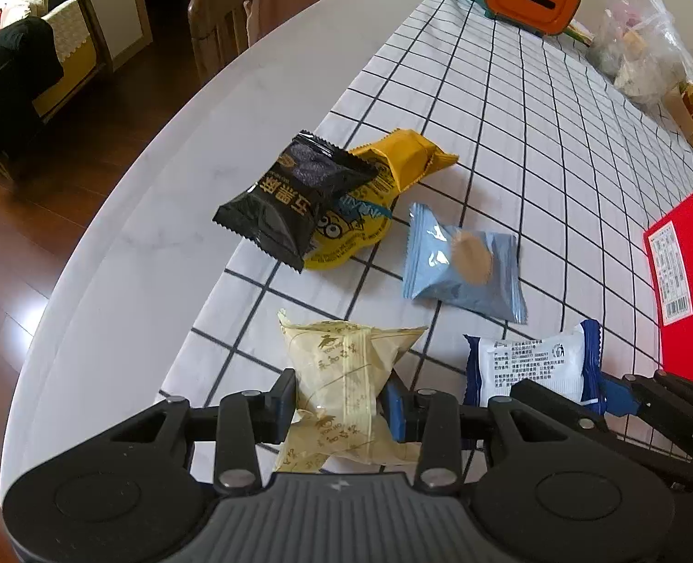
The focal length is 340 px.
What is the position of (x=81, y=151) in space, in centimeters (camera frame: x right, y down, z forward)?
(-114.5, -58.3, 108.0)

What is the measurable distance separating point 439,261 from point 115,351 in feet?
0.628

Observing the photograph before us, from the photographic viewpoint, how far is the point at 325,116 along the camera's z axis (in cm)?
25.0

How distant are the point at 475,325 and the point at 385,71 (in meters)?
0.252

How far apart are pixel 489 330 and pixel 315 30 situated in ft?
1.175

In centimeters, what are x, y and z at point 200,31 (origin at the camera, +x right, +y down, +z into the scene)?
(-20.1, -35.2, 35.3)

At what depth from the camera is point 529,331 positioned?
0.203 metres

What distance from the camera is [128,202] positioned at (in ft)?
0.653

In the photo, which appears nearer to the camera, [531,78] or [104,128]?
[531,78]

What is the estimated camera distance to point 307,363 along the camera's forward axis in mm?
131

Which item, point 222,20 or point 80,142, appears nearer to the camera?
point 222,20

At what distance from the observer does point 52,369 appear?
0.146 m

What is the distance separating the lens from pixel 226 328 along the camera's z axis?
17.6 centimetres

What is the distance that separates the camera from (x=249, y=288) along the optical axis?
187mm

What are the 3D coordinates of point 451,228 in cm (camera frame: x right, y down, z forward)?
(6.5, -3.3, 20.5)

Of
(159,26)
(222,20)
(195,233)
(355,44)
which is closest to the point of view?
(195,233)

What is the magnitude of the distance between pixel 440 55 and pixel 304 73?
6.78 inches

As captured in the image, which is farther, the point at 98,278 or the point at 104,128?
the point at 104,128

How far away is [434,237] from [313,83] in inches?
7.29

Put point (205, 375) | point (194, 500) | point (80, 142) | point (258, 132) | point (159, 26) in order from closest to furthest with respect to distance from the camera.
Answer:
point (194, 500) → point (205, 375) → point (258, 132) → point (80, 142) → point (159, 26)

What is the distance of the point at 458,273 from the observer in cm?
18.6

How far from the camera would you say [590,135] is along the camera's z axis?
1.068ft

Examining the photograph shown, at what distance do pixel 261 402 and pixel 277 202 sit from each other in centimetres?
10.2
